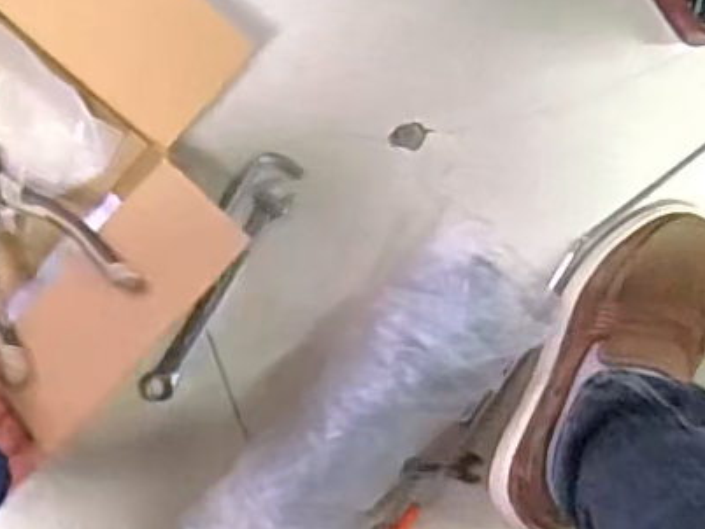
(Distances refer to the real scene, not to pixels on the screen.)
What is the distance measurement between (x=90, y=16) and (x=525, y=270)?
1.169 feet

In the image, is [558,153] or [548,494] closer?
[548,494]

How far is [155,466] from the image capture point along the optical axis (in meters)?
0.772

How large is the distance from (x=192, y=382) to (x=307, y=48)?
0.270m

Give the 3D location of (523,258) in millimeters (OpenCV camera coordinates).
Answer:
(133, -5, 752)

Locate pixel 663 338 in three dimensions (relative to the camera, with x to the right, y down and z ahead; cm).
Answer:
(22.3, 5.3, 68.0)

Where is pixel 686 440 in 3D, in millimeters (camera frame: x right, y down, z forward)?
(174, 92, 493)

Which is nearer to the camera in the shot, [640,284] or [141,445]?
[640,284]

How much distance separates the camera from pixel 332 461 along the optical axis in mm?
708

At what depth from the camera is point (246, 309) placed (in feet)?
2.554

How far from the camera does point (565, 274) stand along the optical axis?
752 millimetres

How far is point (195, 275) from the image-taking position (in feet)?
2.243

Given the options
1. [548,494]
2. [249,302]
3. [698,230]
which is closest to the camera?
[548,494]

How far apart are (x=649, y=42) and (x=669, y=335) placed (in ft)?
0.743

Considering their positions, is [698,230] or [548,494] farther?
[698,230]

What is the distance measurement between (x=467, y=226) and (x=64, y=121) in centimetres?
29.9

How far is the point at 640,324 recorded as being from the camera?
687 mm

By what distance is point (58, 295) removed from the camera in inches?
27.28

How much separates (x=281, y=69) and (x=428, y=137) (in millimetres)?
122

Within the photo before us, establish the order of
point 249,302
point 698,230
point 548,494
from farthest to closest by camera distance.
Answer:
point 249,302
point 698,230
point 548,494

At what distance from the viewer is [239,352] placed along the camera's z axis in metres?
0.776

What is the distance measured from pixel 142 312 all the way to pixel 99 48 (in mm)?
187

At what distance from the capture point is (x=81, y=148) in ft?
2.460
